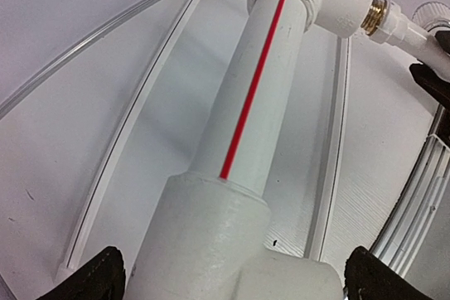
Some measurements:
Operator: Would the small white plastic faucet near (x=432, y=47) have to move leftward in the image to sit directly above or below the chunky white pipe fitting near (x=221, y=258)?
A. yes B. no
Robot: A.
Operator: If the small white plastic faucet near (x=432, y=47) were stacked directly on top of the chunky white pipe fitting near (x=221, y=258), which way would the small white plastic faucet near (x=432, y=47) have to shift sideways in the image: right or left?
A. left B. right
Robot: A.
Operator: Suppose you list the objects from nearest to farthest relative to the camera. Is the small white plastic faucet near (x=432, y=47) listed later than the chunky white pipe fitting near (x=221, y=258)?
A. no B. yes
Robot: B.
